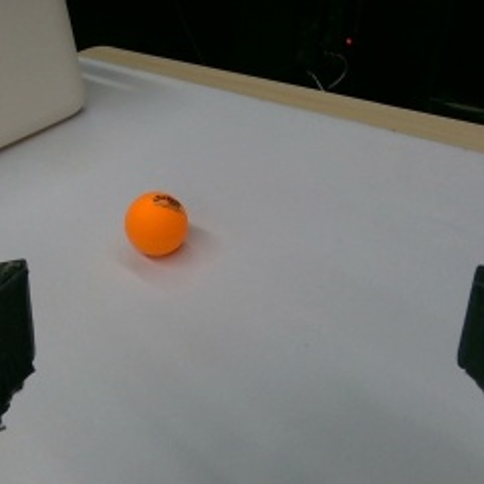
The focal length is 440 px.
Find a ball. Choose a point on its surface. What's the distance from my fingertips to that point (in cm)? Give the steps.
Where the fingertips would meet: pixel (235, 267), depth ≈ 11.2 cm
Ball: pixel (156, 222), depth ≈ 26.1 cm
Ahead = object depth − fingertip depth = 26.1 − 11.2 = 14.9 cm
Right of the fingertips ≈ -3.5 cm
Down from the fingertips ≈ -1.8 cm
Straight-line distance = √(ahead² + right² + down²) = √(14.9² + (-3.5)² + (-1.8)²) = 15.4 cm
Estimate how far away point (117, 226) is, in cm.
31.3
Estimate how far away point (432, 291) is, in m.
0.240
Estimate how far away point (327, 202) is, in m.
0.313
